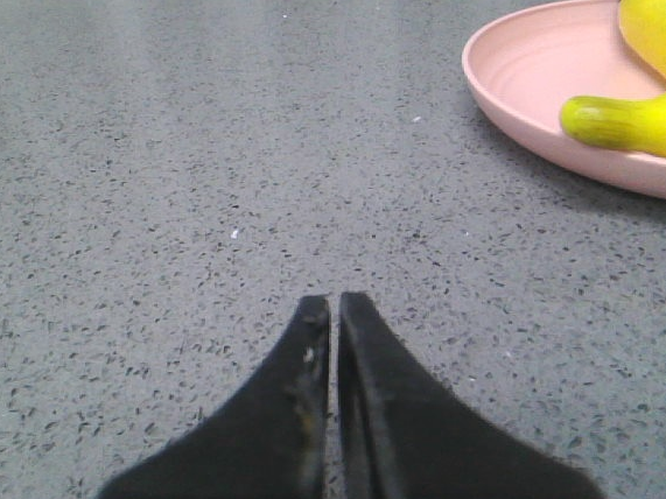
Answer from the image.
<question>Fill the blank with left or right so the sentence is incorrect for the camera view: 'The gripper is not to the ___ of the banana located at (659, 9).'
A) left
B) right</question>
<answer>A) left</answer>
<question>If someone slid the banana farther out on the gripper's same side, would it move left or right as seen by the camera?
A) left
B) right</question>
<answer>B) right</answer>
